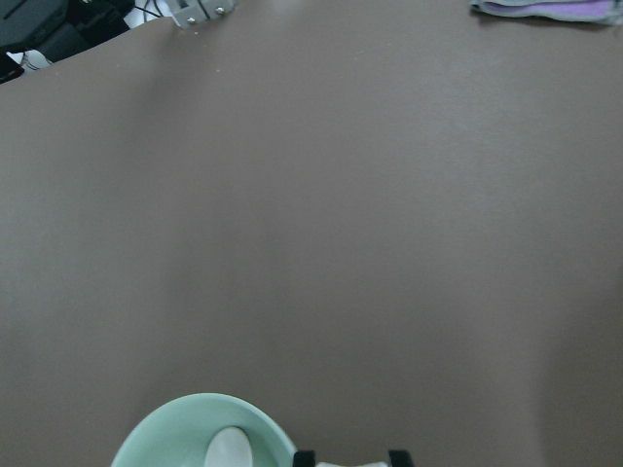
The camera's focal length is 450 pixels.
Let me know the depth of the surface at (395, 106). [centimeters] About 38.8 cm.
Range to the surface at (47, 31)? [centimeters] It's 56.9 cm away.
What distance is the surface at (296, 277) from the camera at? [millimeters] Approximately 354 mm.
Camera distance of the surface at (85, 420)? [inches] Estimated at 14.0 in.
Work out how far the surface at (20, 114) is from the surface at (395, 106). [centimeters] About 42.3 cm apart.
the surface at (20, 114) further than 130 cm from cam Nope.
